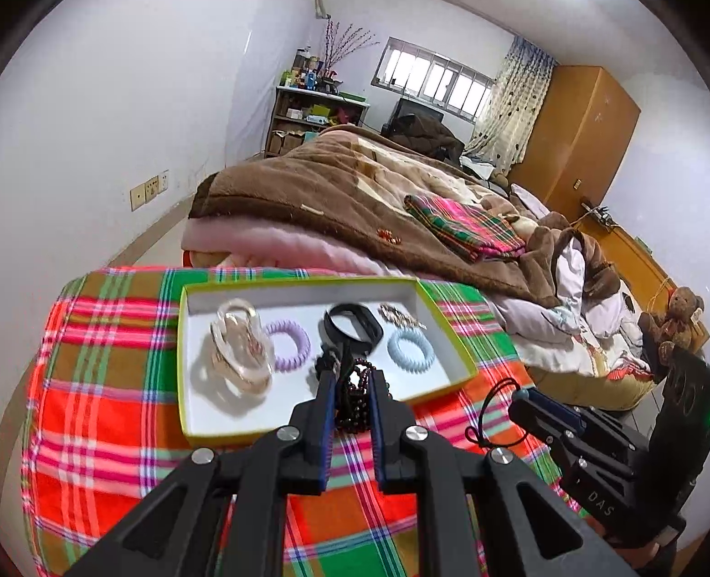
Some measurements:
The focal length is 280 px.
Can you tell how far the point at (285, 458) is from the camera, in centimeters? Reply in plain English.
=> The point at (285, 458) sits 6.6 cm from the camera.
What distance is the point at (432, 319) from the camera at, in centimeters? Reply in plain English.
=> The depth of the point at (432, 319) is 33.1 cm.
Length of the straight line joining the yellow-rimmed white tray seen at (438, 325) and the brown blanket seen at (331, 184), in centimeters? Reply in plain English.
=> The segment joining the yellow-rimmed white tray seen at (438, 325) and the brown blanket seen at (331, 184) has a length of 40.0 cm.
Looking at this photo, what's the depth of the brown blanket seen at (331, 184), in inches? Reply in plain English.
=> Looking through the camera, the brown blanket seen at (331, 184) is about 22.8 in away.
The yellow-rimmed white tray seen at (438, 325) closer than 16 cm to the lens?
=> No
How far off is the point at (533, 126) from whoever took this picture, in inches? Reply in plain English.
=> Looking through the camera, the point at (533, 126) is about 73.6 in away.
